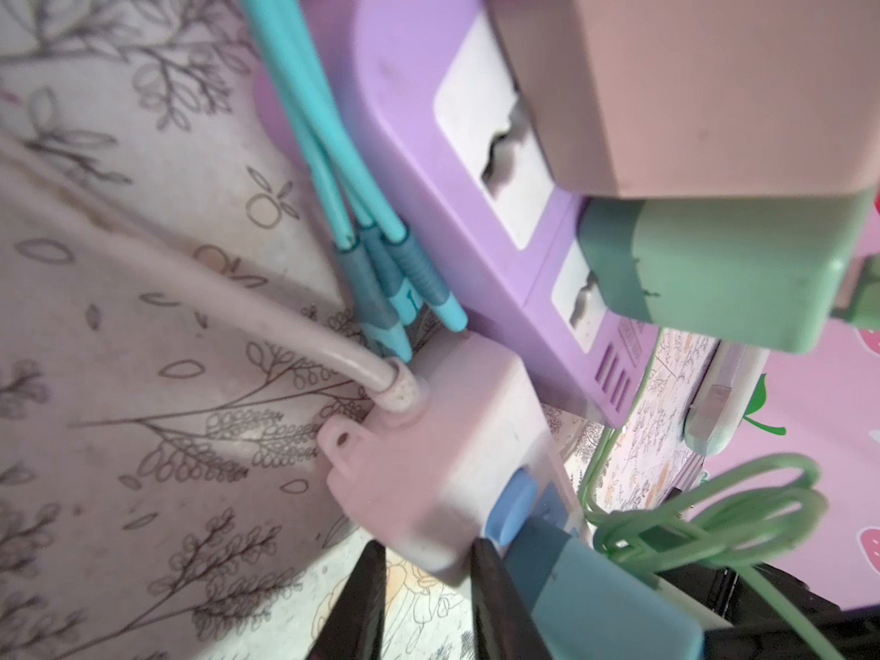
Based on the photo, which is closer to the gripper's fingertips: the purple power strip or the plug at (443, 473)?
The plug.
To reach where the purple power strip sits, must the green adapter move closer to the camera or farther from the camera?
Closer.
Pretend the robot grabs the purple power strip and brings it to the green adapter. Does the gripper carry it left or right in the frame?
Right.
To reach the plug in this image, which way should the green adapter go vertically?
Down.
